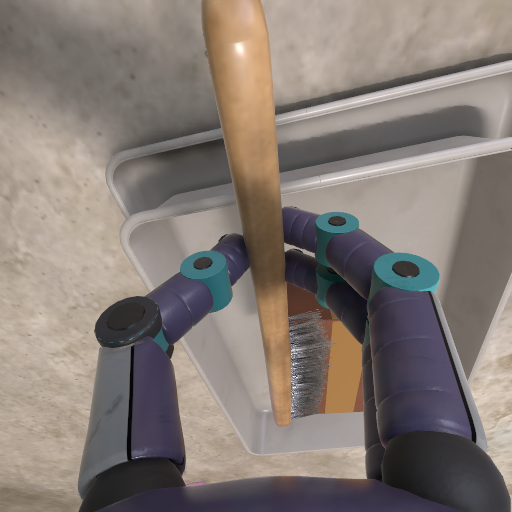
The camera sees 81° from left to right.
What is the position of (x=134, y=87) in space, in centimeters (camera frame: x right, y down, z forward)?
(-8.3, -11.5, 20.6)

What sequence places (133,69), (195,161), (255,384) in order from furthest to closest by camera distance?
(255,384)
(195,161)
(133,69)

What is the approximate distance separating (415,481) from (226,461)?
722mm

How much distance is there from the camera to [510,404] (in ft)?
1.585

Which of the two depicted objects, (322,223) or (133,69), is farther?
(133,69)

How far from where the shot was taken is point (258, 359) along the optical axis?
15.56 inches

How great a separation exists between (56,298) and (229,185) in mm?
245

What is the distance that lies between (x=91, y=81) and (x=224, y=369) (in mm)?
308

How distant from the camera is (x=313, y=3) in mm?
179

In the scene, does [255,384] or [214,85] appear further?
[255,384]

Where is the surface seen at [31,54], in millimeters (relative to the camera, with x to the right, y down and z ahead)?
(-145, -130, 194)

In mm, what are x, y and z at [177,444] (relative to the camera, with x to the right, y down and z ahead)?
(-15, 37, 59)

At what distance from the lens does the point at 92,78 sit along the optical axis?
20.2cm

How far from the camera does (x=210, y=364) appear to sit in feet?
1.062

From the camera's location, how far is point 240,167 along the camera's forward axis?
7.9 cm

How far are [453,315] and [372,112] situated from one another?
22.6cm

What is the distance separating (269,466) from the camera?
2.140ft

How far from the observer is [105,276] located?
0.312 metres

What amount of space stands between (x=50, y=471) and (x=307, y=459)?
569 mm

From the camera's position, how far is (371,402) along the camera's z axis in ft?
0.231

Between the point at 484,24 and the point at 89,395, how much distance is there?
0.602 meters

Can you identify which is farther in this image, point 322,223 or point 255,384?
point 255,384

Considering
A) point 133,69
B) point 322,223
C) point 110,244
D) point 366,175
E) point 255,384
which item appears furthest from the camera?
point 255,384
